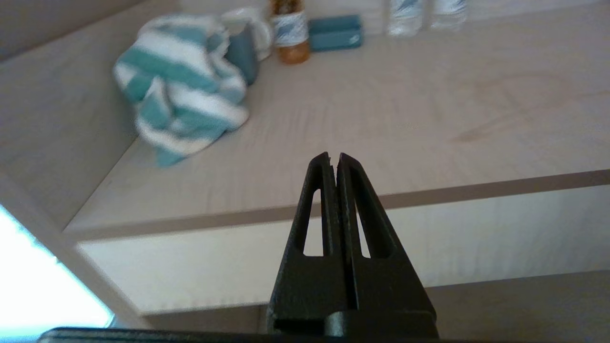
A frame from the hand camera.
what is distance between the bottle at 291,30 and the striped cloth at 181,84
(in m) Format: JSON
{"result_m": 0.253}
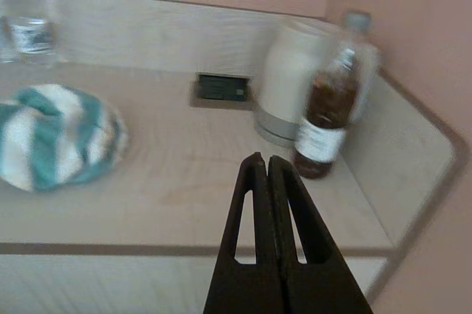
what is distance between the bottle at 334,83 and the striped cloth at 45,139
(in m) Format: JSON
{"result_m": 0.350}
